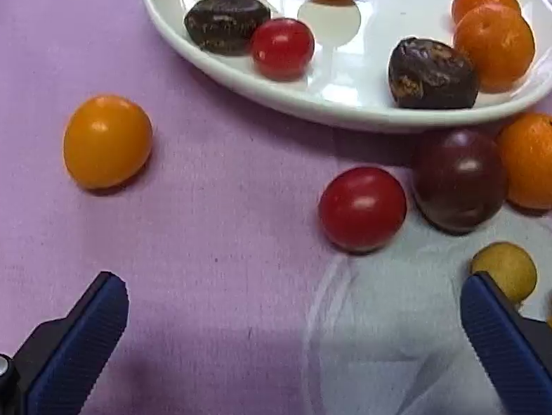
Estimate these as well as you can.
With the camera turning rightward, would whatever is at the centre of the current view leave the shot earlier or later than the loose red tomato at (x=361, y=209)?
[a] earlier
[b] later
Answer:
[a] earlier
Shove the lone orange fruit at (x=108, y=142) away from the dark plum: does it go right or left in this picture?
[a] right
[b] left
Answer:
[b] left
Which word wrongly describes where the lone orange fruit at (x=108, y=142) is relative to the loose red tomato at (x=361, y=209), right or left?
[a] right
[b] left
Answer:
[a] right
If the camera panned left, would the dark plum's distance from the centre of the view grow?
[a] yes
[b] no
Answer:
[a] yes
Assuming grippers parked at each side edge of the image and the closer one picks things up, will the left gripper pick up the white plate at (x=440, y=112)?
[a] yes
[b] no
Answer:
[b] no
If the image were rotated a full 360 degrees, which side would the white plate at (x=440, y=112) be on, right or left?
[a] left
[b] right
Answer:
[b] right
